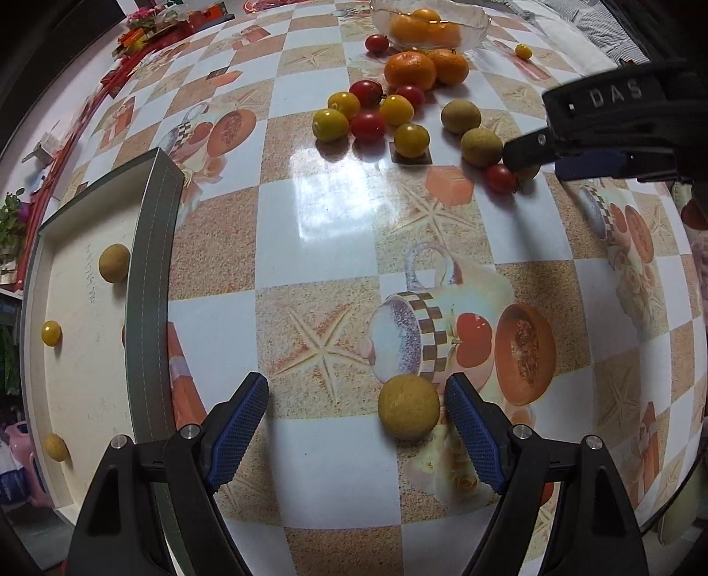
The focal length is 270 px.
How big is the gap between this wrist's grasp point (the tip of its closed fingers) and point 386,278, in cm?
4.9

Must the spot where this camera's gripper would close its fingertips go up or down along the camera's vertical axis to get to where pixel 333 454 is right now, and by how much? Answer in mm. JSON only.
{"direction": "down", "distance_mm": 38}

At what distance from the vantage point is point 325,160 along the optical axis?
0.490 ft

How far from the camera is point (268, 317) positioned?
0.131m

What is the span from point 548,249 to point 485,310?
6.2 centimetres

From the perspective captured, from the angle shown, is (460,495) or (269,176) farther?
(269,176)

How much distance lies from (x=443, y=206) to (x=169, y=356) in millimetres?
179

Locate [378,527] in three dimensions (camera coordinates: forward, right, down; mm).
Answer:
(107, 11, 117)

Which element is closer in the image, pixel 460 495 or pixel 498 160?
pixel 460 495

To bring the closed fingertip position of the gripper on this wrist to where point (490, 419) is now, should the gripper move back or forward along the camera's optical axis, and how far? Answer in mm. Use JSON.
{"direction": "back", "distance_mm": 52}

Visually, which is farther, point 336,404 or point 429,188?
point 429,188

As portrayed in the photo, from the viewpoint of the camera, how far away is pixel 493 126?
0.153 m

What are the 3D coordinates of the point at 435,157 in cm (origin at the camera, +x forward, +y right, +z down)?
(14.7, 4.9, -9.0)

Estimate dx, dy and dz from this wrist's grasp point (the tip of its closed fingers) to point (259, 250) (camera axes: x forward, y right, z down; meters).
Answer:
(0.008, -0.052, -0.063)

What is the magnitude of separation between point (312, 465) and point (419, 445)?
0.174 ft

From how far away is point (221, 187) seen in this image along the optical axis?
0.492 ft

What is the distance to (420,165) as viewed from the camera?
0.146 meters

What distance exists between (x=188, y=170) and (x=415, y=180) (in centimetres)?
16.1

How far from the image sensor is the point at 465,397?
0.308 ft

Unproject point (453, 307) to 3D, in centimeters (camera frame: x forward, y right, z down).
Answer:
(12.8, 4.8, 0.3)

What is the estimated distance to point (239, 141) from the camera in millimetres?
158

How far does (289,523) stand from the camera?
10.8 cm

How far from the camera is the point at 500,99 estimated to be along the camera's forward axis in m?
0.160

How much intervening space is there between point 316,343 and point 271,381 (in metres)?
0.029

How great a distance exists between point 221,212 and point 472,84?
0.750 feet
